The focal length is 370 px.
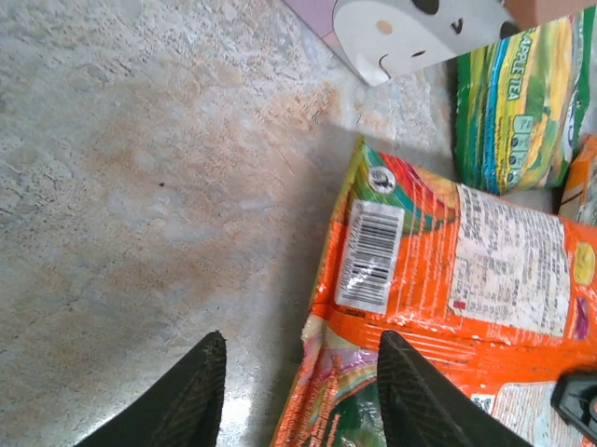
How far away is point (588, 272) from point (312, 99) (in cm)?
13.3

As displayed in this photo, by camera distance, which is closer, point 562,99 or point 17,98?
point 17,98

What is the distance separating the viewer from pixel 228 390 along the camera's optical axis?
0.118 meters

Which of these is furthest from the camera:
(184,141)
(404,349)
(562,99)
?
(562,99)

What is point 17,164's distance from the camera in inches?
3.33

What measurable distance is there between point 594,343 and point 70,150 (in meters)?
0.201

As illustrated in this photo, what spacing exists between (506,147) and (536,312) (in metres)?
0.080

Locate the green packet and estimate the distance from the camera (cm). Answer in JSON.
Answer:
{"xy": [522, 103], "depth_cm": 17.1}

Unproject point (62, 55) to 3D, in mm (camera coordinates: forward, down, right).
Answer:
(89, -42, -58)

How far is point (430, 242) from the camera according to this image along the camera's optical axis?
0.124 metres

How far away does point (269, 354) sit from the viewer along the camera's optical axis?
0.417ft

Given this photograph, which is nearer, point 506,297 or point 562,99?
point 506,297

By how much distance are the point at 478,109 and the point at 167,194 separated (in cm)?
15.1

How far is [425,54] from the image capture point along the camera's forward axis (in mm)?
124

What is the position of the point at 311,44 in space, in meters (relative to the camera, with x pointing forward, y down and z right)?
(0.133, -0.066, 0.005)

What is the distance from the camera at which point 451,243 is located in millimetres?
127

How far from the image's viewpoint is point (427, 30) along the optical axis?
0.114 metres

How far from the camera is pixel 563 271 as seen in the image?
14.4 centimetres
